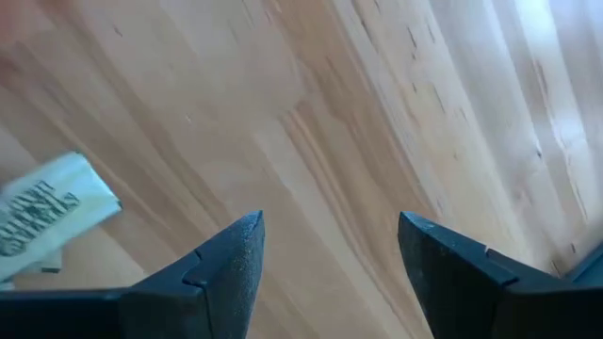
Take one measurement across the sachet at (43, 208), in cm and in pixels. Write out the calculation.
True span ≈ 3.5 cm
Edge pixels: (26, 175), (63, 246)
Apparent span = sqrt((63 - 26)^2 + (246 - 175)^2) = 80 px
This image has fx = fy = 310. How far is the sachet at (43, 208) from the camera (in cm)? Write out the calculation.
Depth = focal length * true span / apparent span = 310 * 3.5 / 80 = 13.6 cm
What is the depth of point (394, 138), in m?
0.193
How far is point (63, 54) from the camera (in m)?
0.134
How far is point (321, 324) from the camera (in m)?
0.202
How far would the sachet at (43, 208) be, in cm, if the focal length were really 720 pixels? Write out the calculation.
Depth = focal length * true span / apparent span = 720 * 3.5 / 80 = 31.5 cm
